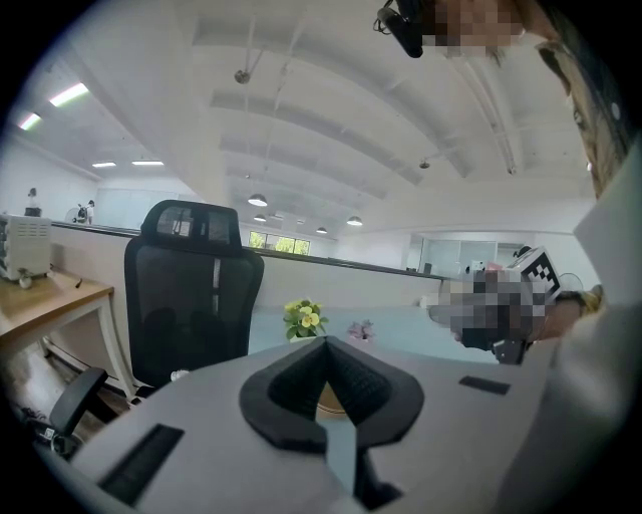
Straight-line distance, the black office chair @ 191,292 to the surface at 281,166? Measure in feet.
13.8 feet.
Would the surface at 430,212 be farther from the viewpoint than the surface at 283,175?
No.
Give me the direct distance from the surface at 372,230 to the surface at 367,299. Measure in feet.
14.7 feet.
